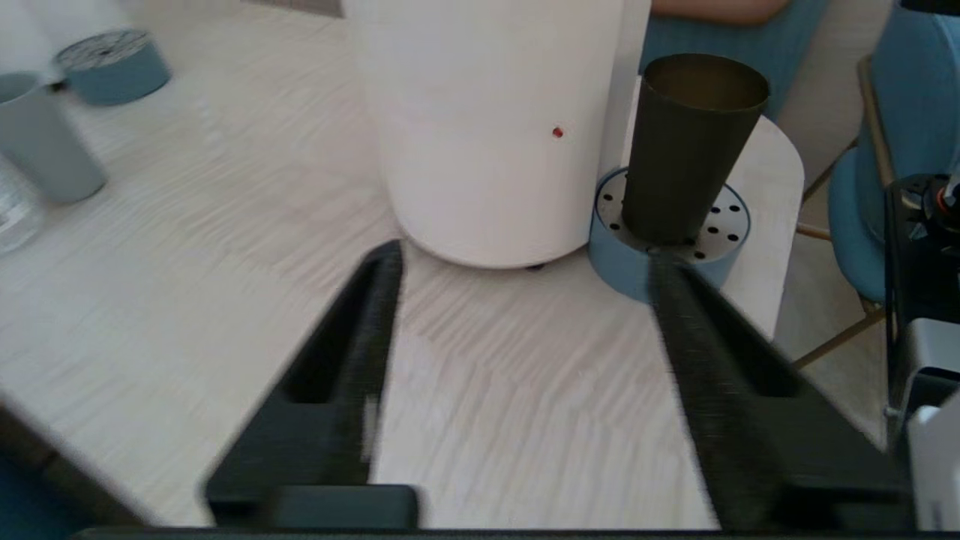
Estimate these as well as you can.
Query: Distance of the black-brown cup at (705,92) from the lens?
(a) 32.6 centimetres
(b) 64.3 centimetres
Result: a
Query: Edge to edge, how wide is the black-brown cup at (705,92)?
(a) 6.5 centimetres
(b) 12.8 centimetres
Result: a
Query: Compute the real length of the black-brown cup at (705,92).
(a) 12.8 centimetres
(b) 60.5 centimetres
(c) 27.8 centimetres
Result: a
